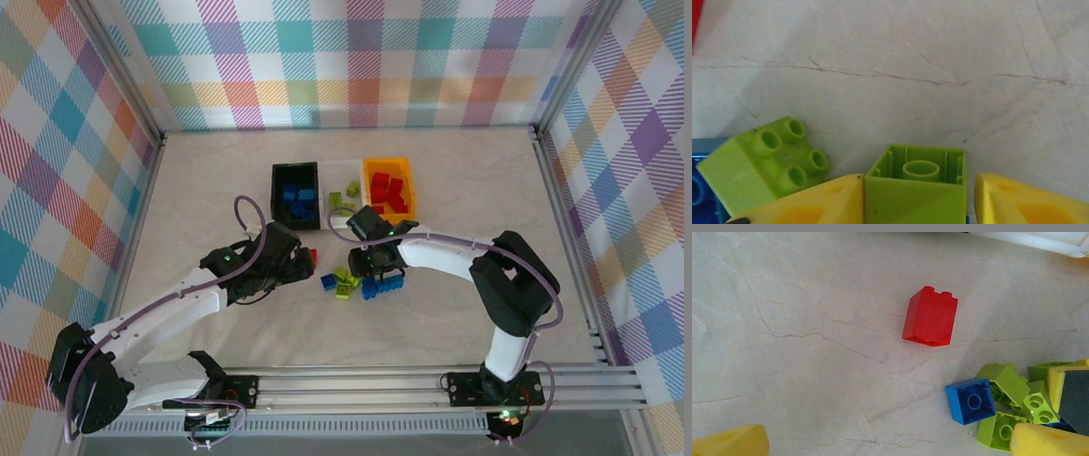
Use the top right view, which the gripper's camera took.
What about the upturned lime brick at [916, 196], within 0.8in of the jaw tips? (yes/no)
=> yes
